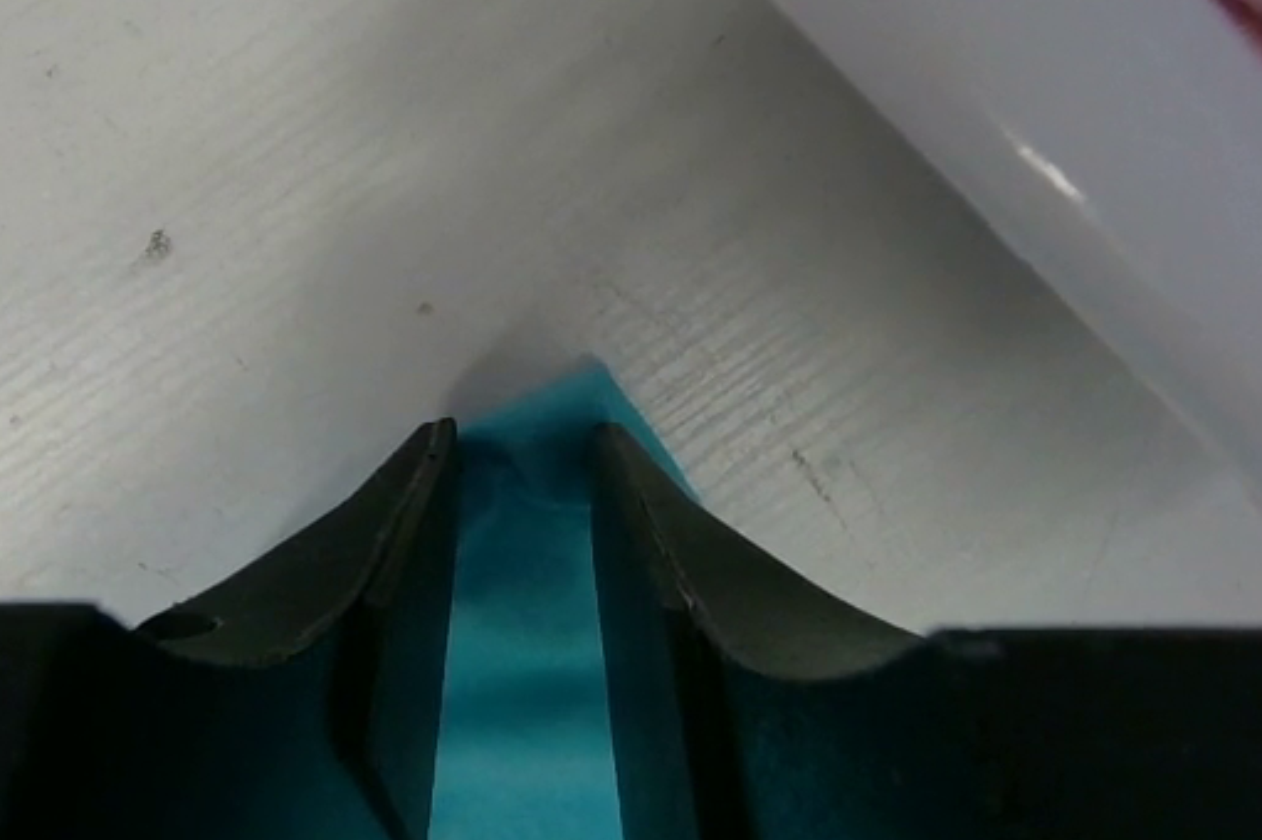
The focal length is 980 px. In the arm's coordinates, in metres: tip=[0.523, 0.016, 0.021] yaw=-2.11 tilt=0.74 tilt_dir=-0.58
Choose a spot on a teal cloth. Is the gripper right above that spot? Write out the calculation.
Teal cloth: at (524, 831)
Going straight down, the gripper lands at: (521, 440)
Error right in the image ~ 0.000 m
Error up in the image ~ -0.071 m
Image right, in the arm's axes = (cos(yaw), sin(yaw)) = (cos(-2.11), sin(-2.11)) = (-0.513, -0.858)
Image up, in the arm's axes = (-sin(yaw), cos(yaw)) = (0.858, -0.513)
Move = error right * image right + error up * image up = 0.000 * (-0.513, -0.858) + (-0.071) * (0.858, -0.513) = (-0.061, 0.036) m
Goal = tip + move = (0.523, 0.016) + (-0.061, 0.036) = (0.462, 0.052) m
Length of the move = sqrt((-0.061)**2 + 0.036**2) = 0.071 m
Lined up (within 0.02 m)? 0.071 >= 0.02, so no
